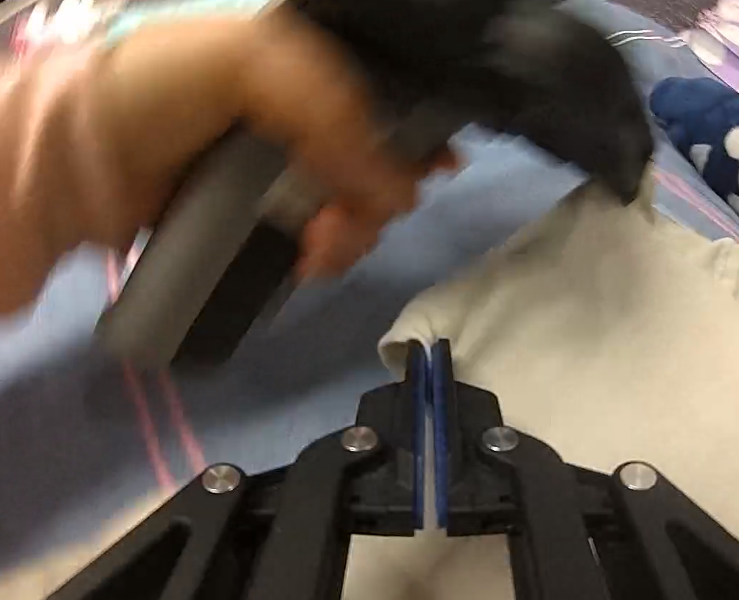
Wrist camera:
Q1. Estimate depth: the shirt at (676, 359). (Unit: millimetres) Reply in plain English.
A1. Roughly 146 mm.

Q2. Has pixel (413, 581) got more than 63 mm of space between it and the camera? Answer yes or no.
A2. Yes

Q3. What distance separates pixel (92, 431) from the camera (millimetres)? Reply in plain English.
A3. Depth: 142 mm.

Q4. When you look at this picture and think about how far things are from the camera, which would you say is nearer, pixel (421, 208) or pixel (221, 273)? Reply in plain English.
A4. It looks like pixel (221, 273) is nearer.

